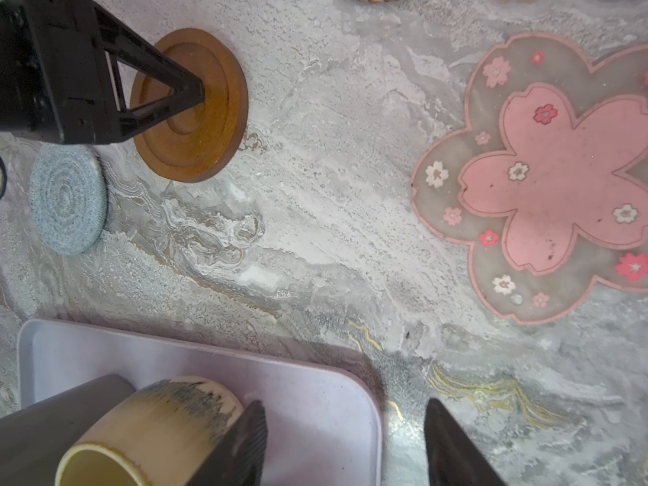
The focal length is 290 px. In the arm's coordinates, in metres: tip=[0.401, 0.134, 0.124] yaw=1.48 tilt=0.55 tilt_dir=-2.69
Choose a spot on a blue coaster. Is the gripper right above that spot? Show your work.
Blue coaster: at (68, 199)
Where the gripper would land: (388, 327)
Offset right in the picture ≈ -0.309 m
Offset up in the picture ≈ 0.097 m
Picture right, in the arm's axes = (cos(yaw), sin(yaw)) = (cos(1.48), sin(1.48)) = (0.091, 0.996)
Picture up, in the arm's axes = (-sin(yaw), cos(yaw)) = (-0.996, 0.091)
Move = offset right × picture right + offset up × picture up = -0.309 × (0.091, 0.996) + 0.097 × (-0.996, 0.091) = (-0.125, -0.299) m
New position = tip + move = (0.401, 0.134) + (-0.125, -0.299) = (0.276, -0.165) m
Length of the move = √((-0.125)² + (-0.299)²) = 0.324 m
Lined up (within 0.02 m)? 0.324 ≥ 0.02, so no
